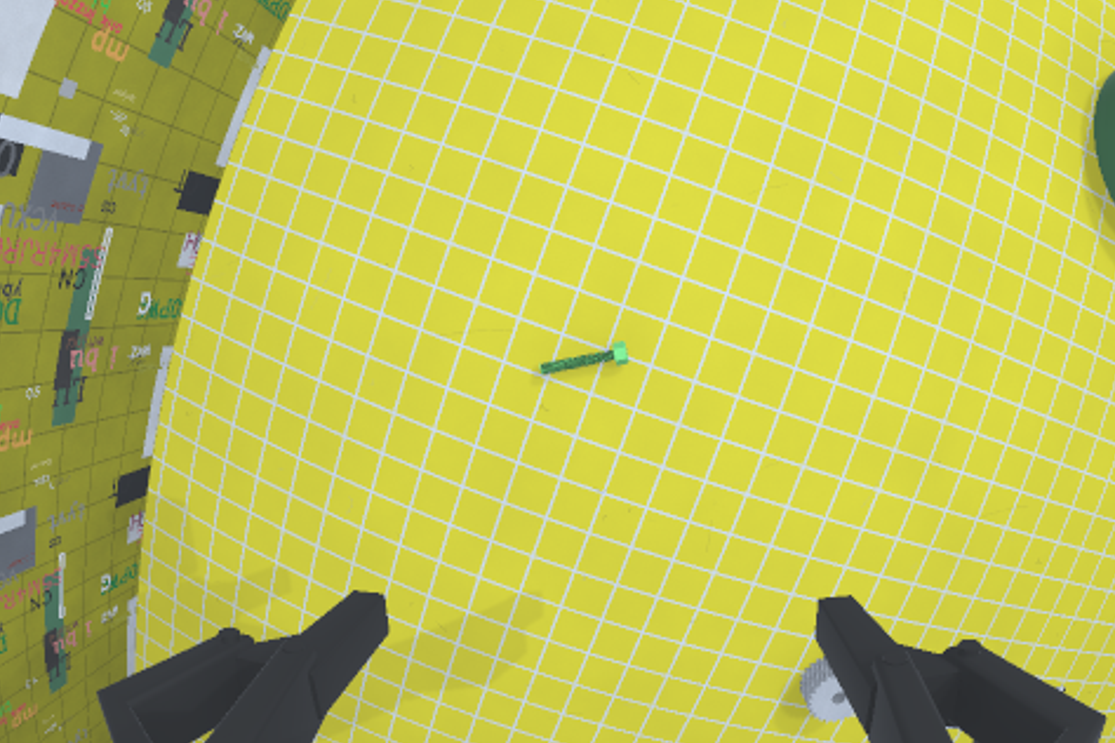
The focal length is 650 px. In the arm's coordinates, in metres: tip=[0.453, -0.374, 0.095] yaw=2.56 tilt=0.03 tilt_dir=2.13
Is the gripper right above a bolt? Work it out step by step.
Bolt: pixel (589, 358)
Where the gripper would land: (609, 478)
Offset right in the picture ≈ -0.006 m
Offset up in the picture ≈ 0.050 m
Picture right, in the arm's axes = (cos(yaw), sin(yaw)) = (cos(2.56), sin(2.56)) = (-0.836, 0.549)
Picture up, in the arm's axes = (-sin(yaw), cos(yaw)) = (-0.549, -0.836)
Move = offset right · picture right + offset up · picture up = -0.006 · (-0.836, 0.549) + 0.050 · (-0.549, -0.836) = (-0.022, -0.045) m
New position = tip + move = (0.453, -0.374) + (-0.022, -0.045) = (0.431, -0.419) m
Length of the move = √((-0.022)² + (-0.045)²) = 0.050 m
Lined up (within 0.02 m)? 0.050 ≥ 0.02, so no
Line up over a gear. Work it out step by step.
Gear: pixel (824, 692)
Where the gripper would land: (609, 478)
Offset right in the picture ≈ 0.091 m
Offset up in the picture ≈ -0.099 m
Picture right, in the arm's axes = (cos(yaw), sin(yaw)) = (cos(2.56), sin(2.56)) = (-0.836, 0.549)
Picture up, in the arm's axes = (-sin(yaw), cos(yaw)) = (-0.549, -0.836)
Move = offset right · picture right + offset up · picture up = 0.091 · (-0.836, 0.549) + (-0.099) · (-0.549, -0.836) = (-0.022, 0.133) m
New position = tip + move = (0.453, -0.374) + (-0.022, 0.133) = (0.431, -0.241) m
Length of the move = √((-0.022)² + 0.133²) = 0.135 m
Lined up already (within 0.02 m)? 0.135 ≥ 0.02, so no
